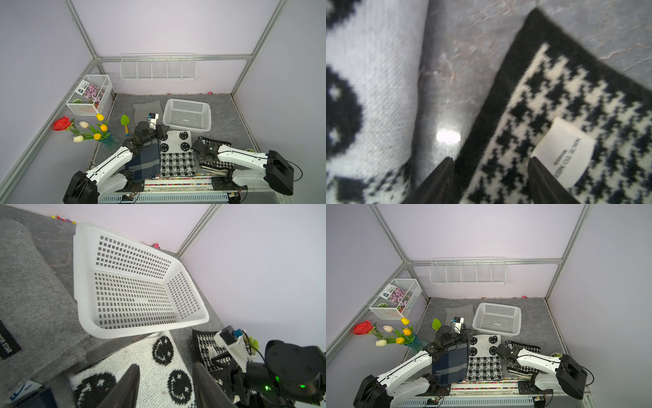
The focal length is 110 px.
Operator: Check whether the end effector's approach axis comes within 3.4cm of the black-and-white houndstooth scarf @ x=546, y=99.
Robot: no
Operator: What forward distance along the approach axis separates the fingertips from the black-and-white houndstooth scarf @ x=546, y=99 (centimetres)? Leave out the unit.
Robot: 5.6
